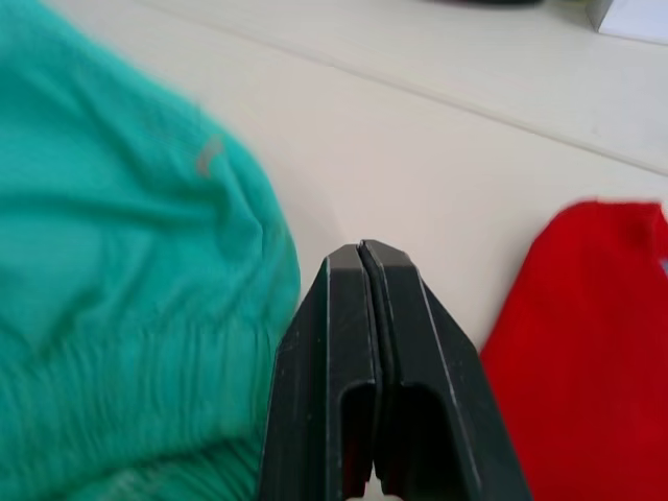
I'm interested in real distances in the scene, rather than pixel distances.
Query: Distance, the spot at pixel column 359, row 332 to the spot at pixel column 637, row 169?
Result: 8.0 in
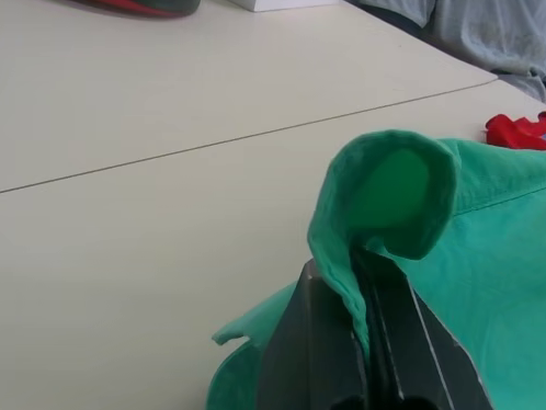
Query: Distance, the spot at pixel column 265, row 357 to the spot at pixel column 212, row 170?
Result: 7.7 in
